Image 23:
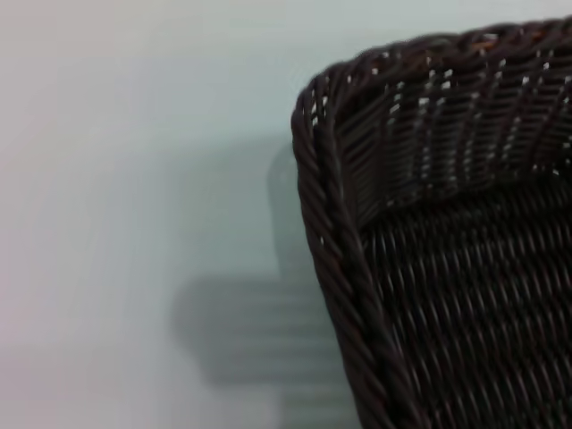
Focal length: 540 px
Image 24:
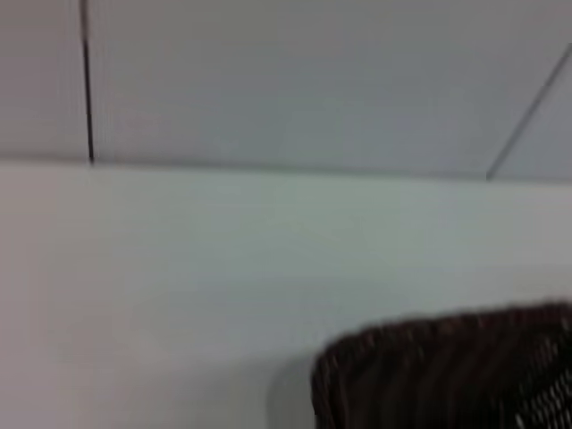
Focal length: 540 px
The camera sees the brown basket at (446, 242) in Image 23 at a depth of 328 mm.
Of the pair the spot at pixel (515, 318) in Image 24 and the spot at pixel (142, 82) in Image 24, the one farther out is the spot at pixel (142, 82) in Image 24.
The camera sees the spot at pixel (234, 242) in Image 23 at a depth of 327 mm.
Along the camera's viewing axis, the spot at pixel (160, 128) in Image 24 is 490 mm out.
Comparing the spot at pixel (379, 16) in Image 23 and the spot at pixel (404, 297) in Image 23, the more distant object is the spot at pixel (379, 16) in Image 23.
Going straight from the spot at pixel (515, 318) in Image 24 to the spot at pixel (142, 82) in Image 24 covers 333 mm.
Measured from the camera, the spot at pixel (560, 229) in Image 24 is 561 mm away.
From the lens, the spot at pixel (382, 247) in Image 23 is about 325 mm away.
